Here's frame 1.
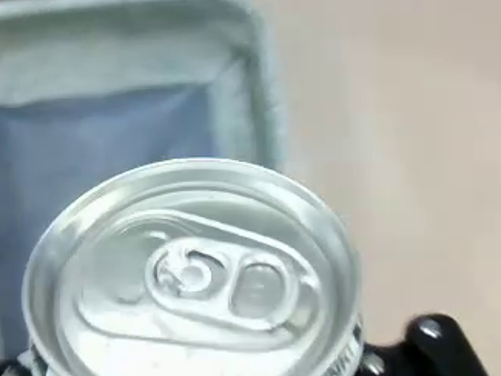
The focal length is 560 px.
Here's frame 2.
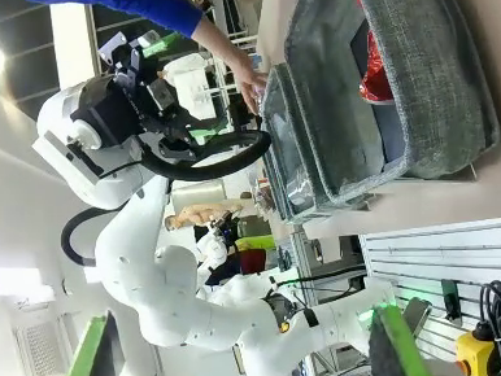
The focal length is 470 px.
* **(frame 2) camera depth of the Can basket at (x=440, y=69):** 312 mm
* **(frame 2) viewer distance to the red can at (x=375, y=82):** 447 mm
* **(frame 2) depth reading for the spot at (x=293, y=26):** 546 mm
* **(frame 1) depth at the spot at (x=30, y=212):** 343 mm
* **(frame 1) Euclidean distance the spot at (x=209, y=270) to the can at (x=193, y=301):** 7 mm
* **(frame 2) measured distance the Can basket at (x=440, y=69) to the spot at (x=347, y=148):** 283 mm
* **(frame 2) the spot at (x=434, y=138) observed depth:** 317 mm
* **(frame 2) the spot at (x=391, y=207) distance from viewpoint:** 621 mm
